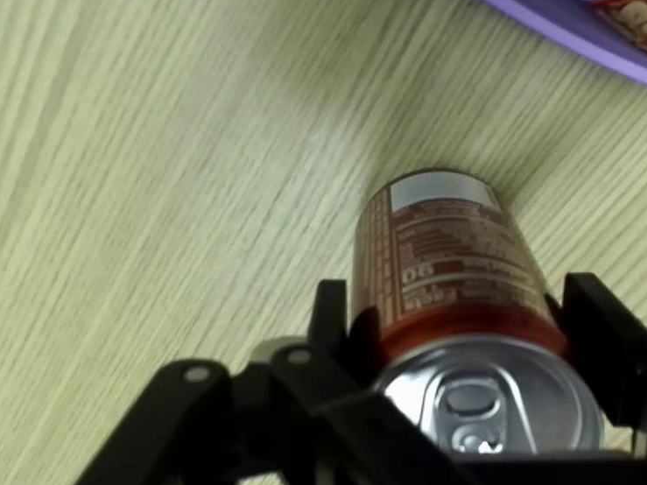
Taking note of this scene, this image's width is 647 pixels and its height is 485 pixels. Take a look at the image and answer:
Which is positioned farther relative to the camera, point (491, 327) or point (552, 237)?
point (552, 237)

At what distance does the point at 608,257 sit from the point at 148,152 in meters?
0.17

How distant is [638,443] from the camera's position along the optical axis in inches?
4.66

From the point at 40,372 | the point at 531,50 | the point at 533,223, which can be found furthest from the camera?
the point at 40,372

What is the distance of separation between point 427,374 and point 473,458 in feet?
0.12

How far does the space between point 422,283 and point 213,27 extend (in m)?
0.12

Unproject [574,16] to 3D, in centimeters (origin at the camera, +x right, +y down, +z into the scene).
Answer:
(7.4, -6.7, 19.0)

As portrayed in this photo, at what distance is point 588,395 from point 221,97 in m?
0.15

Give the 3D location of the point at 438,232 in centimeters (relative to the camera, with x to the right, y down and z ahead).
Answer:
(3.1, -0.3, 17.1)

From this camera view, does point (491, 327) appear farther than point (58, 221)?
No

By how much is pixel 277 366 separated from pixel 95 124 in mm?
145

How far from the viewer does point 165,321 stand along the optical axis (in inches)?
10.41

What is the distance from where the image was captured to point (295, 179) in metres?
0.23

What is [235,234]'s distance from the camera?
24.4 centimetres

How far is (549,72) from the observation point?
0.682 ft

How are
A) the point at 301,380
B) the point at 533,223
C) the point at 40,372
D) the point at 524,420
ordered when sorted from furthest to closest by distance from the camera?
1. the point at 40,372
2. the point at 533,223
3. the point at 524,420
4. the point at 301,380

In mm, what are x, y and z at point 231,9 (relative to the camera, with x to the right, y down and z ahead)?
(-30, -75, 208)

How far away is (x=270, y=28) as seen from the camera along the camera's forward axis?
21.0 centimetres

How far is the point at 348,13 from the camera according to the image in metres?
0.21

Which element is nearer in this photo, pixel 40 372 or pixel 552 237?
pixel 552 237

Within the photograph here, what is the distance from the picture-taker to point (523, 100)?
0.697 ft

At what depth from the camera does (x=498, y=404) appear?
138mm

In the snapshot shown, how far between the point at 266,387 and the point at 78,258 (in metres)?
0.16
